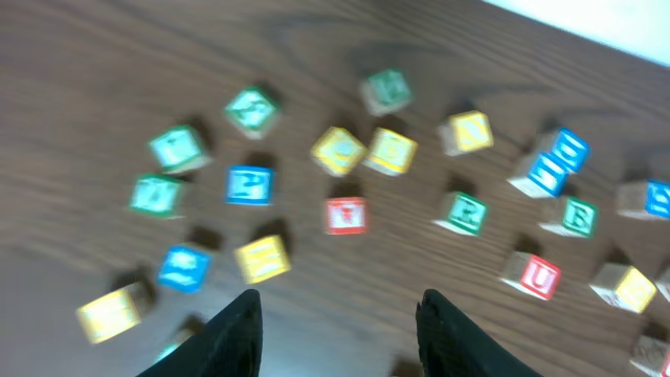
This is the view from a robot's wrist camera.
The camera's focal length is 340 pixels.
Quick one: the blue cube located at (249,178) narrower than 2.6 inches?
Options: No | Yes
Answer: Yes
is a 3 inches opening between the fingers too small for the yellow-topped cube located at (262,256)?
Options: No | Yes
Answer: No
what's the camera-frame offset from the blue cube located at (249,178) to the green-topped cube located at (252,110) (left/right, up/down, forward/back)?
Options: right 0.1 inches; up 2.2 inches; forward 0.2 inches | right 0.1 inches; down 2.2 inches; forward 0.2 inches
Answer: right 0.1 inches; up 2.2 inches; forward 0.2 inches
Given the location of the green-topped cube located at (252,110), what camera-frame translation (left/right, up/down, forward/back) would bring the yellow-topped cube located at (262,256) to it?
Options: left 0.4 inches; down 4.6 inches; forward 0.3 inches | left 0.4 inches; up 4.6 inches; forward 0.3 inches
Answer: left 0.4 inches; up 4.6 inches; forward 0.3 inches
